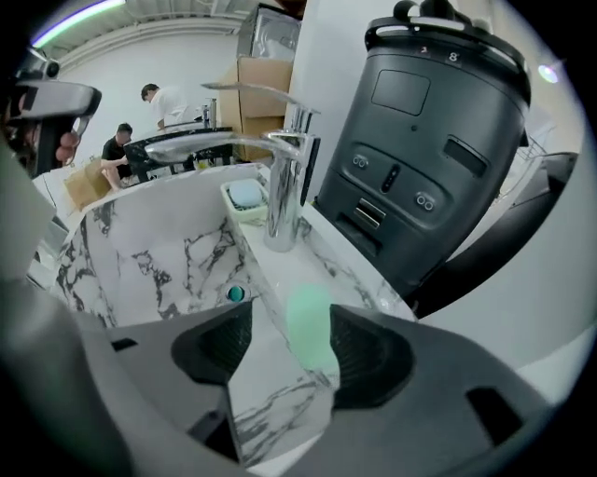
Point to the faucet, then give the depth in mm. column 284, row 185, 137 mm
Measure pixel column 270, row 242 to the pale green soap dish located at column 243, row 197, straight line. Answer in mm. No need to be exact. roughly 115 mm
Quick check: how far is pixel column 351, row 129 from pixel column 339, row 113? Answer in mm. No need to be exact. Just about 251 mm.
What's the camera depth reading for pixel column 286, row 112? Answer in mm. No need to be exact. 487 mm or so.
